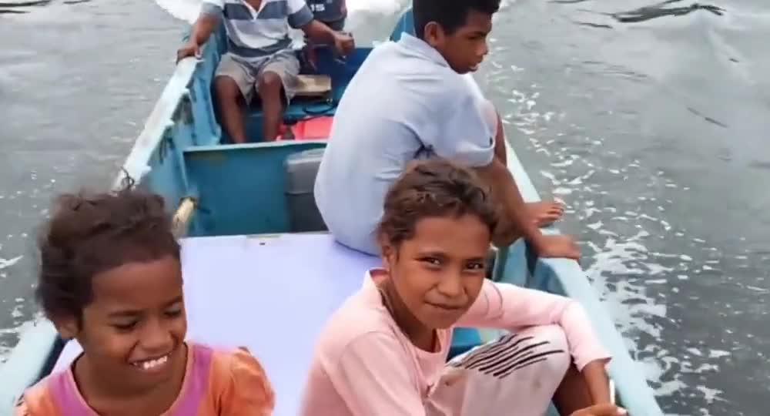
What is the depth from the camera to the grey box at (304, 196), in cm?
277.7
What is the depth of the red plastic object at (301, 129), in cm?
359.2
